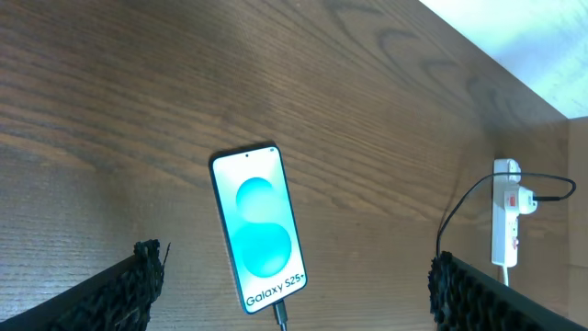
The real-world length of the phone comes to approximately 15.8 cm.
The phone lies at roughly 29.3 cm from the camera.
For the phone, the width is 7.4 cm.
